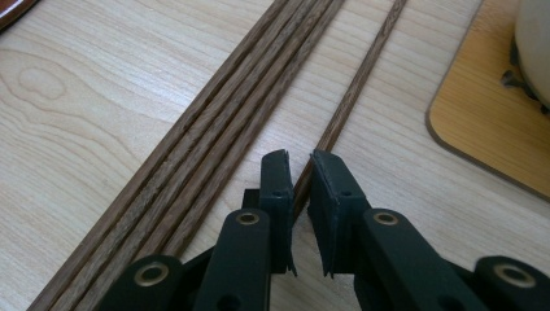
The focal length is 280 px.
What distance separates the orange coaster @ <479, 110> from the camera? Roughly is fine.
121 millimeters

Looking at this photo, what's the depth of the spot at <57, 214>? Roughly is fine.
111 millimeters

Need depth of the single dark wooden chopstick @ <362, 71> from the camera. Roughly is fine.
130 millimeters

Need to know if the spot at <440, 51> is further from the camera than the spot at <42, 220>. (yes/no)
yes

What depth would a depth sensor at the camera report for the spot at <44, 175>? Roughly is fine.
116 millimeters

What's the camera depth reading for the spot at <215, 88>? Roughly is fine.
124 millimeters

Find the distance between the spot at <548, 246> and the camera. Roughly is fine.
108 millimeters

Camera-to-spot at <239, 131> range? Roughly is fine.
117 millimeters

